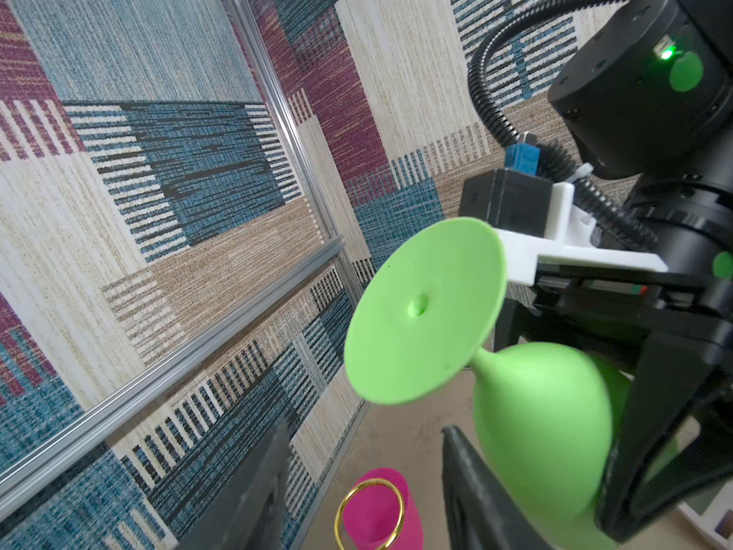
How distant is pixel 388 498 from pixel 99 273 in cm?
46.5

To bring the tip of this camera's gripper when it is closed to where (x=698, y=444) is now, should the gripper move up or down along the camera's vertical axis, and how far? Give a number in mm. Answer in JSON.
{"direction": "down", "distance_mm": 20}

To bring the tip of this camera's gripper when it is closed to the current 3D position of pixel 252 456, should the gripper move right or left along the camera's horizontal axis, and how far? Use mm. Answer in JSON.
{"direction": "left", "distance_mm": 27}

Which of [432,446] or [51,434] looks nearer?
[51,434]

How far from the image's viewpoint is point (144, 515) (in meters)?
0.409

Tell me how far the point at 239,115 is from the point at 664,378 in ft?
2.382

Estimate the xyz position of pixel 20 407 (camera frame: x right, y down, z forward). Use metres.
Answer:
(-0.367, 0.132, 0.327)

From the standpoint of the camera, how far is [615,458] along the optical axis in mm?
127

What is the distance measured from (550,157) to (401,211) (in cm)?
58.4

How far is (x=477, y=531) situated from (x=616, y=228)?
0.133 metres

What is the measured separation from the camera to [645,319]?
131mm

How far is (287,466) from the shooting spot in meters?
0.084

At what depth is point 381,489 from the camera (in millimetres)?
408

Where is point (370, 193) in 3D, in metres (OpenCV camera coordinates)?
(0.009, -0.184, 0.734)

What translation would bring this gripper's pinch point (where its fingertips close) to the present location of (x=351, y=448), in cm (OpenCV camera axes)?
(-3.3, 30.6, 59.0)

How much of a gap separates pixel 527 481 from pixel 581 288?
0.094 meters

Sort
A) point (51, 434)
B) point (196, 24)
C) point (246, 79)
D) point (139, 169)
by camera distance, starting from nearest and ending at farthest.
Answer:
point (51, 434) → point (139, 169) → point (196, 24) → point (246, 79)

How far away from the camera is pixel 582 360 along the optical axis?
138 mm

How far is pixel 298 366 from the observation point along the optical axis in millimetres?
674

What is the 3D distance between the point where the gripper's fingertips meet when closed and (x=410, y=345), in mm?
33

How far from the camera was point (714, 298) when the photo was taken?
0.391 ft

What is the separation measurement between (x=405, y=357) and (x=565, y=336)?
14.0 centimetres

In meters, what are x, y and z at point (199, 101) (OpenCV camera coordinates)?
(-0.308, -0.299, 0.555)

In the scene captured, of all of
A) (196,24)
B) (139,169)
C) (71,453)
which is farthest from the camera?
(196,24)

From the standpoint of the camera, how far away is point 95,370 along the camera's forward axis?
0.383 meters

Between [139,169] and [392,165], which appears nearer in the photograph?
[139,169]

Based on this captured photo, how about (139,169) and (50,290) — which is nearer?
(50,290)
